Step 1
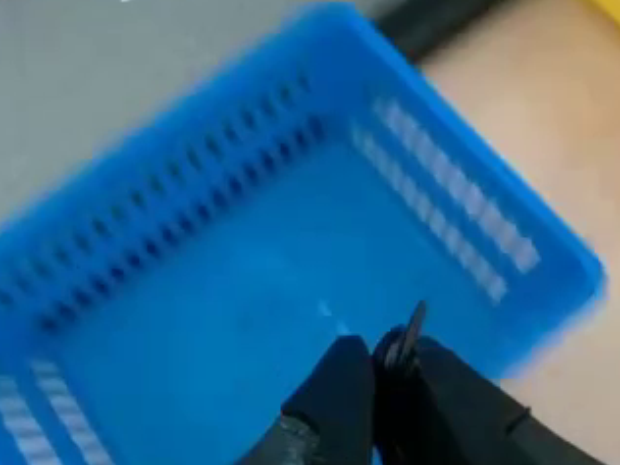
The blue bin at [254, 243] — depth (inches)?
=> 8.9
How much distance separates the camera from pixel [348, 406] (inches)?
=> 3.0
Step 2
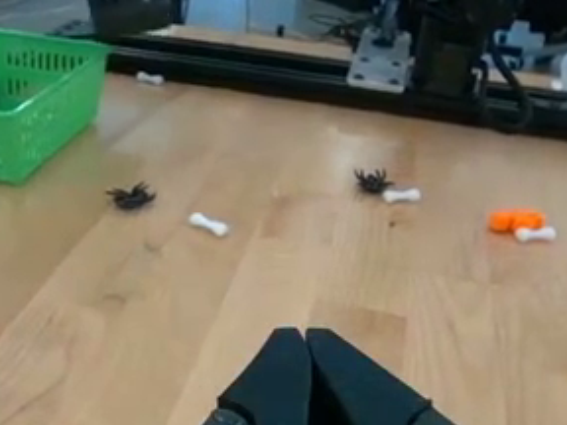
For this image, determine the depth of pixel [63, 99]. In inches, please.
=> 17.2
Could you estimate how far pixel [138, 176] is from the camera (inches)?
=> 17.1
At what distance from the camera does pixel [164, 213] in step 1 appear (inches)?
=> 8.2
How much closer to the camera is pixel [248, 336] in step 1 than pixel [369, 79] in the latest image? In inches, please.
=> 13.9
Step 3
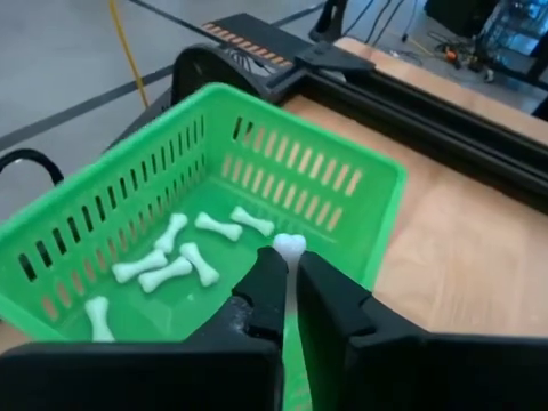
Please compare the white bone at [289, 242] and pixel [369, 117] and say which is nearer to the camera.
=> white bone at [289, 242]
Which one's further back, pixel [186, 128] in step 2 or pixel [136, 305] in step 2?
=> pixel [186, 128] in step 2
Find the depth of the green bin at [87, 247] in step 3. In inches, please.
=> 5.7
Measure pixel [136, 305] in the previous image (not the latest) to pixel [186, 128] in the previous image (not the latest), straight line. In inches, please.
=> 8.7
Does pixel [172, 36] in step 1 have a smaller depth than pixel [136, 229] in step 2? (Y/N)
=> N
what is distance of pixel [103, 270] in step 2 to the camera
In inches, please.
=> 13.4
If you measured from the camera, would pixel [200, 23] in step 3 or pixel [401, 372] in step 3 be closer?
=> pixel [401, 372] in step 3
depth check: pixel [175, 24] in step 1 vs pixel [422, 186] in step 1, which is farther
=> pixel [175, 24] in step 1
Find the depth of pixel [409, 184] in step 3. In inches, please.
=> 10.6
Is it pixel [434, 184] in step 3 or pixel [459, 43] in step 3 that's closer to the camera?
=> pixel [434, 184] in step 3
